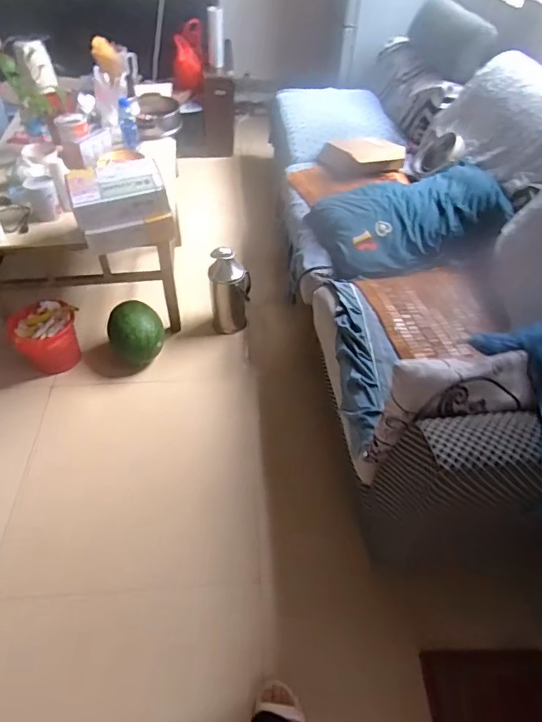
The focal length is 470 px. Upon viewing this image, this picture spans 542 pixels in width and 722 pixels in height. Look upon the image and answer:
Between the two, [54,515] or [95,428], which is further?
[95,428]

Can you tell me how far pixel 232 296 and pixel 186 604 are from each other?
1197 mm

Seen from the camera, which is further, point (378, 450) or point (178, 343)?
point (178, 343)

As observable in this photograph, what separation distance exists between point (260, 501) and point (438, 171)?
152.1 centimetres

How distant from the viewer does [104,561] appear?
5.125 feet

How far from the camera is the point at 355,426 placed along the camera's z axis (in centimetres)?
132.4

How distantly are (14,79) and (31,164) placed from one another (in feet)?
1.747

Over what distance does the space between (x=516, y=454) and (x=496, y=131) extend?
1.536m

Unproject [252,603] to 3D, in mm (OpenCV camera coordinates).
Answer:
(-57, 751, 1454)

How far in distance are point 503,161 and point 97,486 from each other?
6.230 ft

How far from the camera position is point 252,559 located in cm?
151.0

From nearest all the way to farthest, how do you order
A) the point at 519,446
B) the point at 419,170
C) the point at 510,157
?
1. the point at 519,446
2. the point at 510,157
3. the point at 419,170

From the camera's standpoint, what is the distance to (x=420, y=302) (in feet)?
5.100

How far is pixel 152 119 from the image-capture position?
7.412 ft

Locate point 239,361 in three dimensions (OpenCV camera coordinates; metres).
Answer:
(-0.139, 0.002, 2.056)

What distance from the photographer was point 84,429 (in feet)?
5.896

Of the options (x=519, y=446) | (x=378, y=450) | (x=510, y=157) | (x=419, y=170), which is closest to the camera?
(x=519, y=446)

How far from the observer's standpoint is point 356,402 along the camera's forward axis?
127.3 cm

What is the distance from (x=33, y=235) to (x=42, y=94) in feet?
2.615

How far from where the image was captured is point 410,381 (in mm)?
933

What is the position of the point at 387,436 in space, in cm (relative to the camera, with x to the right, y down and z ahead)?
(26.3, 16.9, 105.9)

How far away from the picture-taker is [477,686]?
1323 mm

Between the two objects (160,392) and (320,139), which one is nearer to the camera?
(160,392)
